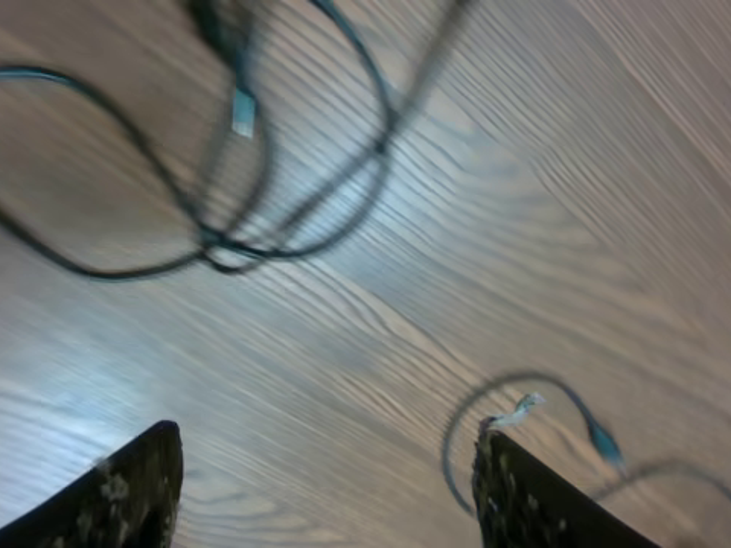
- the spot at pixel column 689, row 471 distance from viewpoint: 0.449m
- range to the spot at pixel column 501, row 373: 0.365m
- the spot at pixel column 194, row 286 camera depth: 0.288m
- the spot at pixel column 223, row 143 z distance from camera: 0.270m
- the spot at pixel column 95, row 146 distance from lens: 0.253m
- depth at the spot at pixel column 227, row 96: 0.263m
